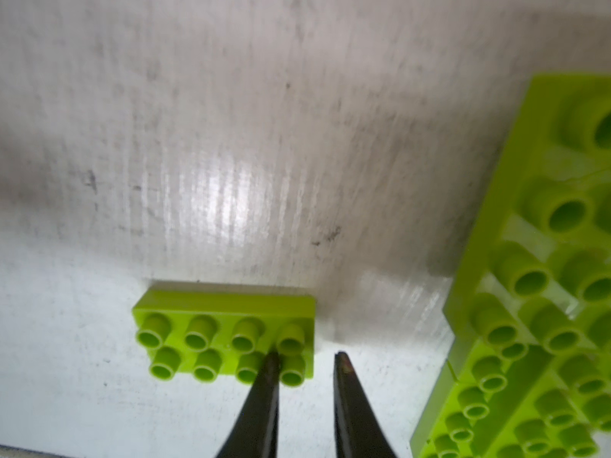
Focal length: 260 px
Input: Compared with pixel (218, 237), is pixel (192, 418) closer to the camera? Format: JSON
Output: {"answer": false}
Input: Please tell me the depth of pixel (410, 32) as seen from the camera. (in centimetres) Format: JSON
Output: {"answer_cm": 6}
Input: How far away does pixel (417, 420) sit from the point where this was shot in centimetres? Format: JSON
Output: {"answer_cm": 13}
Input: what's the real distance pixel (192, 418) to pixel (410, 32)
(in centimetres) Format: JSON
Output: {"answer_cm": 17}
